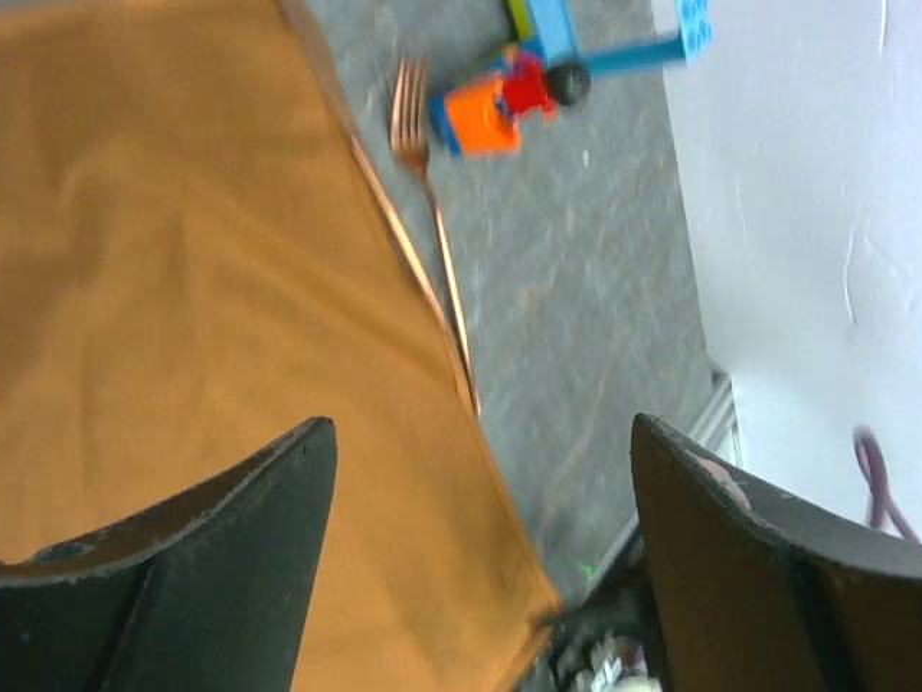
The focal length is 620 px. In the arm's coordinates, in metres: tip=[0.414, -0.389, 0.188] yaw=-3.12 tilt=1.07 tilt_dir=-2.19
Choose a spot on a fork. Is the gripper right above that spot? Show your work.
Fork: at (408, 133)
Where the gripper would land: (186, 366)
Offset right in the image ≈ 0.122 m
Offset up in the image ≈ 0.116 m
Image right, in the arm's axes = (cos(yaw), sin(yaw)) = (cos(-3.12), sin(-3.12)) = (-1.000, -0.022)
Image up, in the arm's axes = (-sin(yaw), cos(yaw)) = (0.022, -1.000)
Move = offset right × image right + offset up × image up = 0.122 × (-1.000, -0.022) + 0.116 × (0.022, -1.000) = (-0.119, -0.119) m
Target = tip + move = (0.414, -0.389) + (-0.119, -0.119) = (0.295, -0.508) m
Length of the move = √((-0.119)² + (-0.119)²) = 0.168 m
Lined up (within 0.02 m)? 0.168 ≥ 0.02, so no
